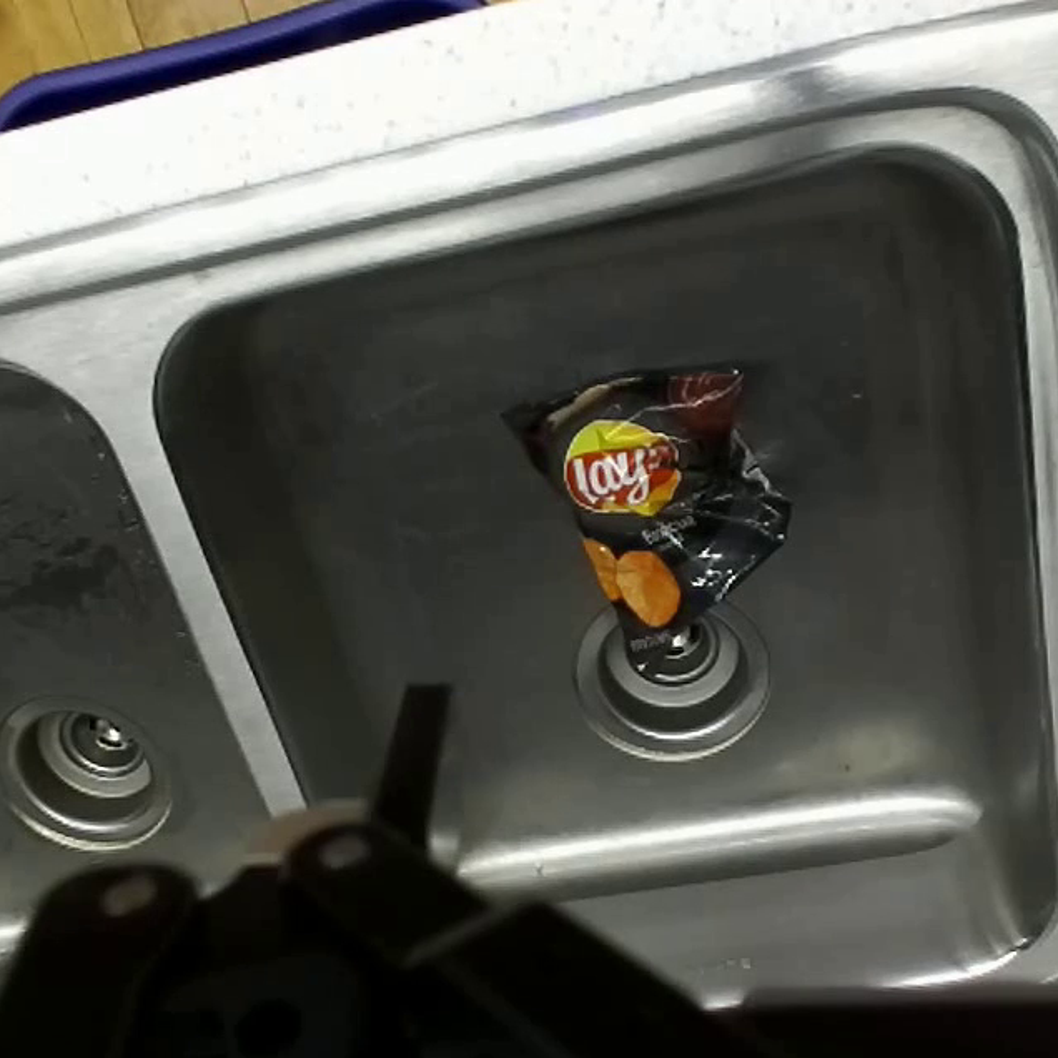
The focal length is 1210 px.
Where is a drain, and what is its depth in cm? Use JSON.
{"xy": [672, 704], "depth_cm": 73.0}
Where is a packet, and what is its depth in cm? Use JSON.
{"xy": [636, 446], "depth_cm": 60.5}
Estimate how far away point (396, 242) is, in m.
0.474
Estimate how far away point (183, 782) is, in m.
0.778
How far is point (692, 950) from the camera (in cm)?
71.3
